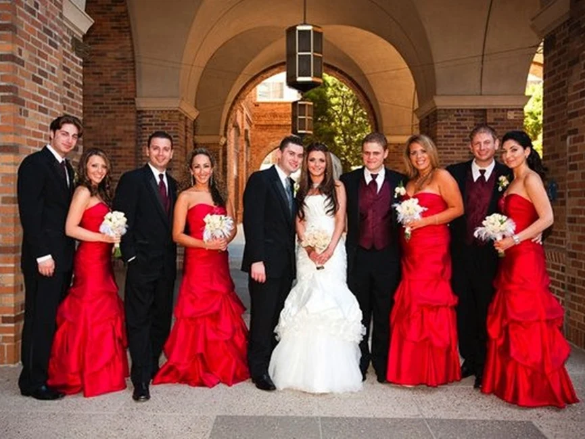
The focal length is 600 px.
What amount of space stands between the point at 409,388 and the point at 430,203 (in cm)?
156

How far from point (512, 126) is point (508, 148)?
751 cm

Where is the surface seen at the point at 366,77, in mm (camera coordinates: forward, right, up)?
(20090, 2505, 4784)

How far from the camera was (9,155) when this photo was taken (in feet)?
17.2

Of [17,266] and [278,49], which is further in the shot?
[278,49]

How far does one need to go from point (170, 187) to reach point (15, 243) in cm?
151

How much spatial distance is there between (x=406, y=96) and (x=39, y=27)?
15.3 metres

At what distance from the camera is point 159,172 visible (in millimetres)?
5025

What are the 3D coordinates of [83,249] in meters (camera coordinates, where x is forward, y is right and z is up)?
(4.82, -1.69, -0.24)

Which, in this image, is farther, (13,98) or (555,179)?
(555,179)

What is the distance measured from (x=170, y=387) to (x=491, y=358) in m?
2.65

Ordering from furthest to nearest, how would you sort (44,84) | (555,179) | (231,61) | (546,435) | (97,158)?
(231,61) → (555,179) → (44,84) → (97,158) → (546,435)

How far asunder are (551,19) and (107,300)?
5790 millimetres

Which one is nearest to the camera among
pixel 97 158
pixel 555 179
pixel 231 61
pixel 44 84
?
pixel 97 158

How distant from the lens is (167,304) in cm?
517

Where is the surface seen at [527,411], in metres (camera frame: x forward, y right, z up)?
(4.44, 1.75, -1.43)

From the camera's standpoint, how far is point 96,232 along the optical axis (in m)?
4.78

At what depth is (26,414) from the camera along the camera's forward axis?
14.2 feet

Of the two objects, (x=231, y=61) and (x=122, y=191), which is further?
(x=231, y=61)

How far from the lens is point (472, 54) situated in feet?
38.1

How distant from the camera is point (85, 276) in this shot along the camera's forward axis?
480 centimetres

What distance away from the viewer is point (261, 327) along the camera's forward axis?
199 inches

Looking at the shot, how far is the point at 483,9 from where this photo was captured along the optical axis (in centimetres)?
1138
